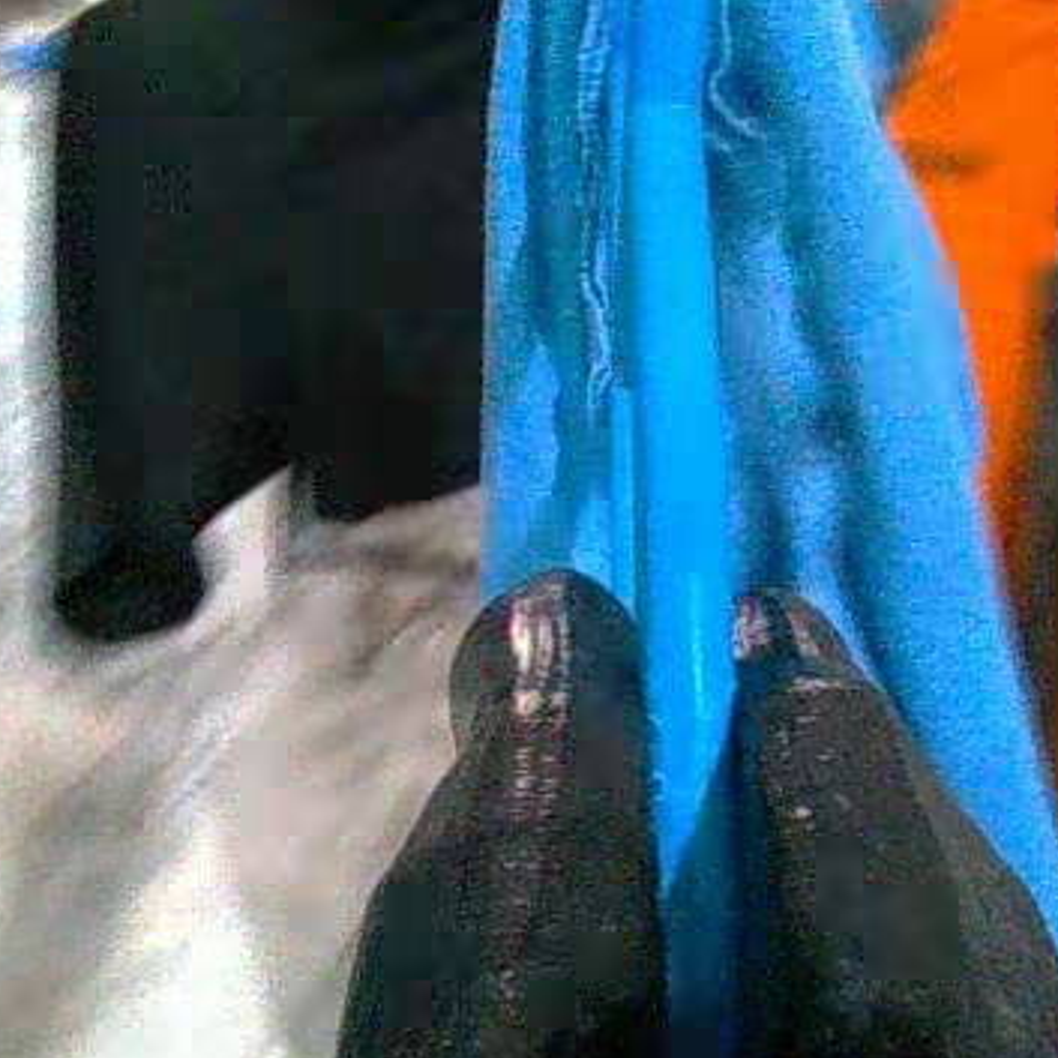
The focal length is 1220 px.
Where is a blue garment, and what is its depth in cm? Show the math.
Pixel: (672, 178)
Edge pixels: (487, 560), (978, 459)
Apparent span = sqrt((978 - 487)^2 + (560 - 459)^2) = 501 px
Real span ≈ 4.9 cm
Distance = focal length * real span / apparent span = 1220 * 4.9 / 501 = 11.9 cm
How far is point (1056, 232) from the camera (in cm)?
83.6
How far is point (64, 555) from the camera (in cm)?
65.5
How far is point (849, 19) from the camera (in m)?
0.133
